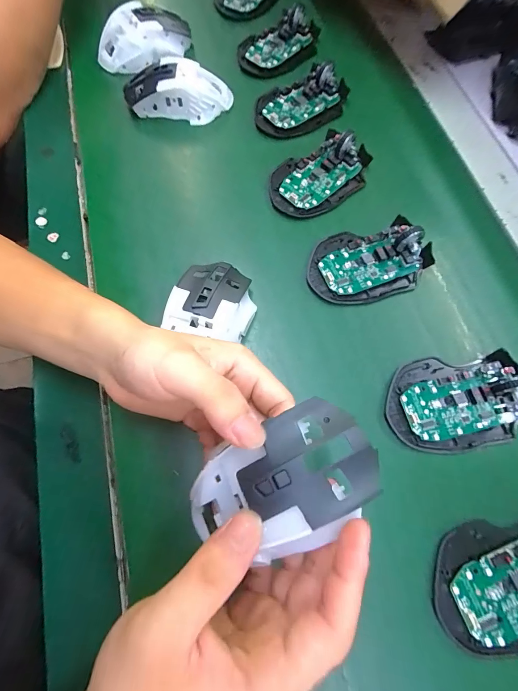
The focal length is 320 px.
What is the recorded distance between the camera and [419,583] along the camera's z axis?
0.218m

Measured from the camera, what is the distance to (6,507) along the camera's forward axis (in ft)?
0.757

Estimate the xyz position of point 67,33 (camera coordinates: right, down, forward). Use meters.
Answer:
(-0.258, -0.420, 0.434)

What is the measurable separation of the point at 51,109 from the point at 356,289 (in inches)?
15.71

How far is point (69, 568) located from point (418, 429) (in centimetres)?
26.3

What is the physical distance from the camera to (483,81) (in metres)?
0.378

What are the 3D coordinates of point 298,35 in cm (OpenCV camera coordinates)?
(5.0, -38.4, 39.9)

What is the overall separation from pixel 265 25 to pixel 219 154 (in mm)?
200

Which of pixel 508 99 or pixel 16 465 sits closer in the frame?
pixel 16 465

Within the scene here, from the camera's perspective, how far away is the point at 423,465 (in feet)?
0.794

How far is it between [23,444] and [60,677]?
0.158m

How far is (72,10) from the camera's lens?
429 mm

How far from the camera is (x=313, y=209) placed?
0.319 meters

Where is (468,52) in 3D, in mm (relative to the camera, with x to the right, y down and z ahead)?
(248, -346, 382)

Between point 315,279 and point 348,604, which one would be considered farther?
point 315,279

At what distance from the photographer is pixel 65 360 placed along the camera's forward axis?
0.720 feet

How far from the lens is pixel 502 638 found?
20.0 centimetres

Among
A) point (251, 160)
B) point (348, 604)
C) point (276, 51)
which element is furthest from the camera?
point (276, 51)

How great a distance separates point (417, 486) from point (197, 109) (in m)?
0.422

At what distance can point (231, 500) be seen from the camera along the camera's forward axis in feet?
0.540

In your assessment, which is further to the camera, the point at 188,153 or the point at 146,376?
the point at 188,153

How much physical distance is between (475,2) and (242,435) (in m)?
0.631

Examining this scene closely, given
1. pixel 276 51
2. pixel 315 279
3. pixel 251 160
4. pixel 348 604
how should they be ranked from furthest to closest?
pixel 276 51 > pixel 251 160 > pixel 315 279 > pixel 348 604
